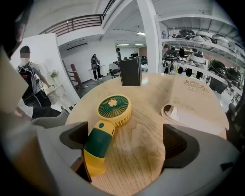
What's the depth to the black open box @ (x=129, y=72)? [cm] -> about 22.9cm
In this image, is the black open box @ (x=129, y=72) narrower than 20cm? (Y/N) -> Y
